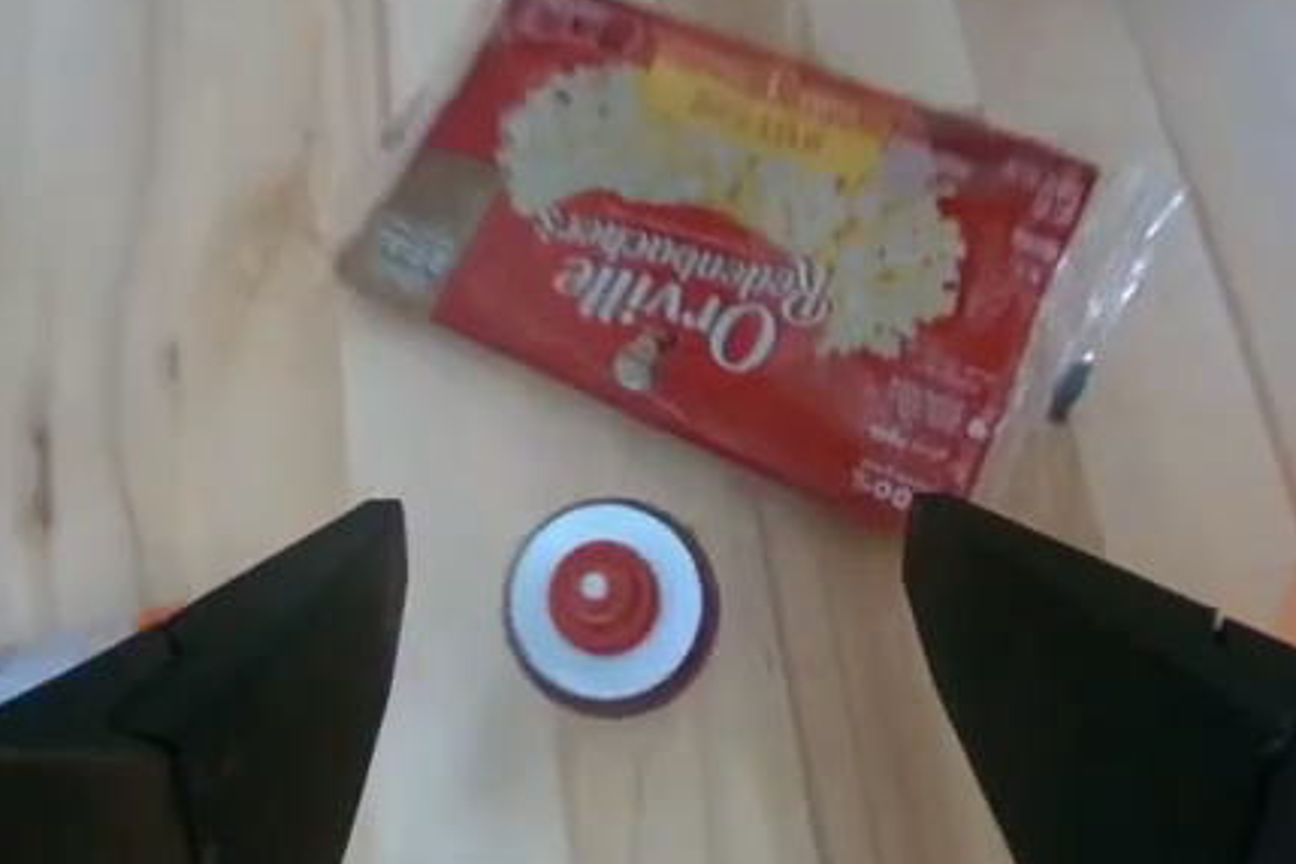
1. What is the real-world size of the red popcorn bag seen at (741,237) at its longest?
Looks like 17.5 centimetres.
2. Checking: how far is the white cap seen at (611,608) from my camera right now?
It's roughly 13.6 centimetres from the lens.
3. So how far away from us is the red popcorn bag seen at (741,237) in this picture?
Around 23.9 centimetres.
